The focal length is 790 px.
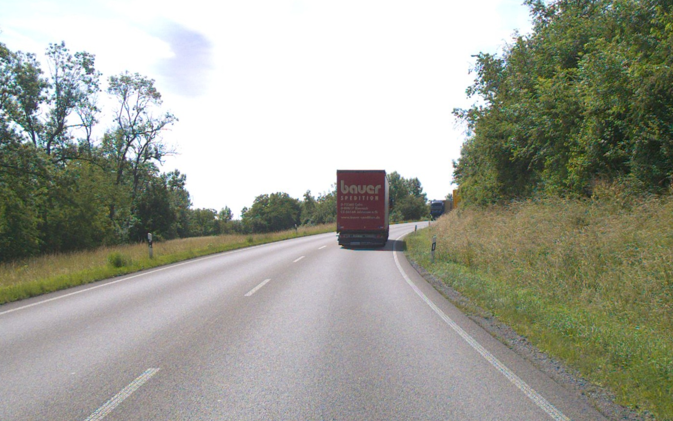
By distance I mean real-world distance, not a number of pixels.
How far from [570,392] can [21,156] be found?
56.4 meters

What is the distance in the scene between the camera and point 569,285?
15599mm

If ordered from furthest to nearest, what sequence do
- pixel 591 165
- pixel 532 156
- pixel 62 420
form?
pixel 532 156, pixel 591 165, pixel 62 420

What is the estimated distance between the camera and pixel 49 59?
3064 inches

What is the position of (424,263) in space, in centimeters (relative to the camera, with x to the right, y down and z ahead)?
(297, 171, 2662)

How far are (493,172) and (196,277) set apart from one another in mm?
26082

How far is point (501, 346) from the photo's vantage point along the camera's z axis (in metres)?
9.73

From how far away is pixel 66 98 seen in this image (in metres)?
75.5

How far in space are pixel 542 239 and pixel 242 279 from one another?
7.96 m

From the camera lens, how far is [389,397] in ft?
22.4

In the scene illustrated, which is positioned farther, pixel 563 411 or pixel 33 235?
pixel 33 235

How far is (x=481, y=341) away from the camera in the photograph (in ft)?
33.0

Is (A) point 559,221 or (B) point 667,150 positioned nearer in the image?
(B) point 667,150

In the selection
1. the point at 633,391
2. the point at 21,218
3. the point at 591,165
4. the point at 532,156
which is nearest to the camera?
the point at 633,391

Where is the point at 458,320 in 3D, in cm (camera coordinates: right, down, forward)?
(190, 163, 1219)

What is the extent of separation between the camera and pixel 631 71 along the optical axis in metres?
18.5

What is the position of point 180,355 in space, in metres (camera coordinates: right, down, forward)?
(-1.75, 1.55, 8.81)

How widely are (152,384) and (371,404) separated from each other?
2.13 metres

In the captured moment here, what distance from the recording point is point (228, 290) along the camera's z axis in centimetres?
1694

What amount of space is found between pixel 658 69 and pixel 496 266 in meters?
7.57

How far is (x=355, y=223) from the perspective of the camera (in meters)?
40.6

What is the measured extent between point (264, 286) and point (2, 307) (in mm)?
5672

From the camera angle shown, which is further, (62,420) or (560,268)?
(560,268)
